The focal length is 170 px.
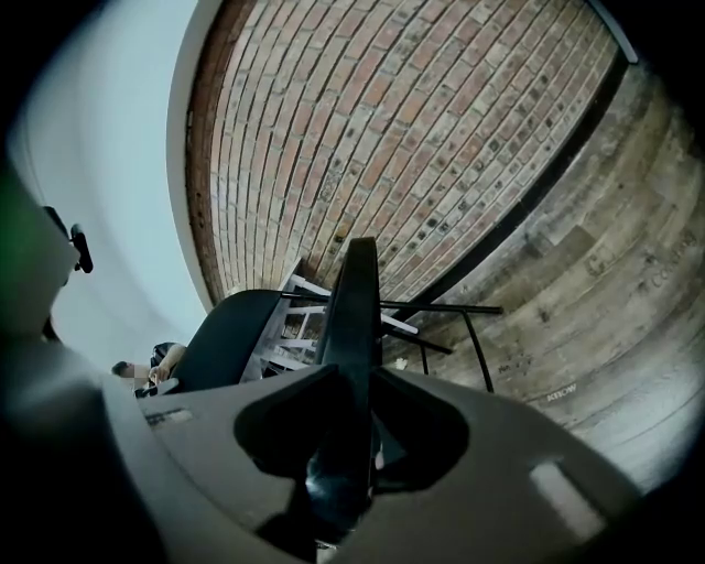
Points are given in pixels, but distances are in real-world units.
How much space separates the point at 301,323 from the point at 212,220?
0.91m

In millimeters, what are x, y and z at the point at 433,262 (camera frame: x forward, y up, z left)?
(726, 82, -352)

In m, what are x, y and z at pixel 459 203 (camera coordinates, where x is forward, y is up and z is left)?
(0.527, 0.286, -0.380)

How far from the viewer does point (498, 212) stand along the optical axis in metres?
0.51

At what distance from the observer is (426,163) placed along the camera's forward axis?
45.9cm

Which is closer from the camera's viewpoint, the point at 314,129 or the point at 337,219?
the point at 314,129

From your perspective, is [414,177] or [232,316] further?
[414,177]

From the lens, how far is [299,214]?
2.109 ft

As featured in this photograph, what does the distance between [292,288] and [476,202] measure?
2.733 ft

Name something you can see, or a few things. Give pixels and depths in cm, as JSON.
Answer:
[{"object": "brick wall", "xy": [386, 144], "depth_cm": 43.9}]

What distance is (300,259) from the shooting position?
76.8cm

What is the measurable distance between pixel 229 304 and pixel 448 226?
0.81 meters

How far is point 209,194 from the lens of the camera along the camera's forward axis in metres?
0.59

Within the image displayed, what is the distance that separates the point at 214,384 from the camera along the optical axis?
26.2 centimetres

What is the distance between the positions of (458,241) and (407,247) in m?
0.23

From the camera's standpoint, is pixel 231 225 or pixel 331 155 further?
pixel 231 225

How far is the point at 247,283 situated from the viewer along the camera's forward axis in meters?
1.00

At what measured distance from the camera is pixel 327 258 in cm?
78.6
